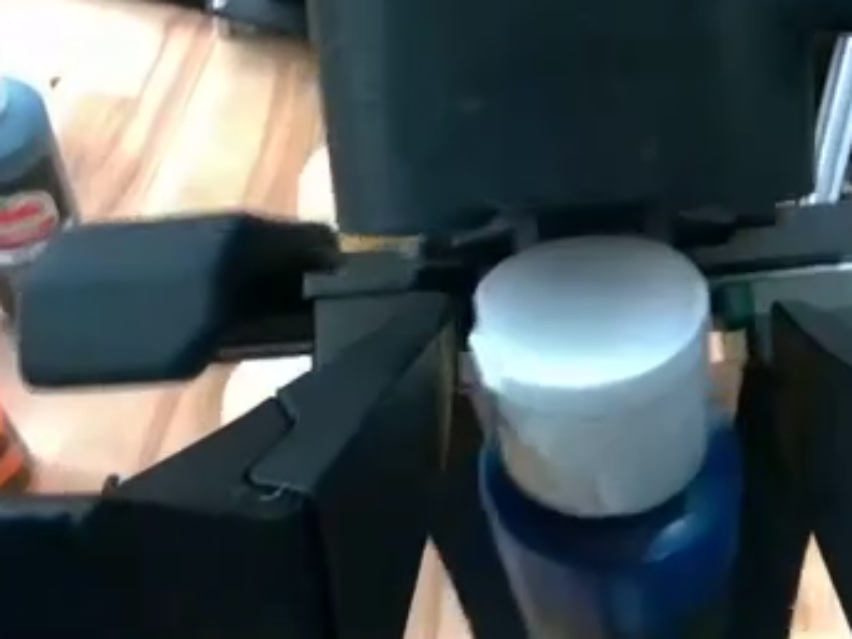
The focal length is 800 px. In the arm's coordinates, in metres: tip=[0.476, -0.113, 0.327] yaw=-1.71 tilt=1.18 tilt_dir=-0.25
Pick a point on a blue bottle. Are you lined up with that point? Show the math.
Blue bottle: at (617, 578)
Going straight down, the gripper lands at: (617, 349)
Offset right in the picture ≈ 0.001 m
Offset up in the picture ≈ -0.028 m
Picture right, in the arm's axes = (cos(yaw), sin(yaw)) = (cos(-1.71), sin(-1.71)) = (-0.139, -0.990)
Picture up, in the arm's axes = (-sin(yaw), cos(yaw)) = (0.990, -0.139)
Move = offset right × picture right + offset up × picture up = 0.001 × (-0.139, -0.990) + (-0.028) × (0.990, -0.139) = (-0.028, 0.003) m
Target = tip + move = (0.476, -0.113) + (-0.028, 0.003) = (0.448, -0.110) m
Distance to move = √((-0.028)² + 0.003²) = 0.028 m
Lined up (within 0.02 m)? 0.028 ≥ 0.02, so no
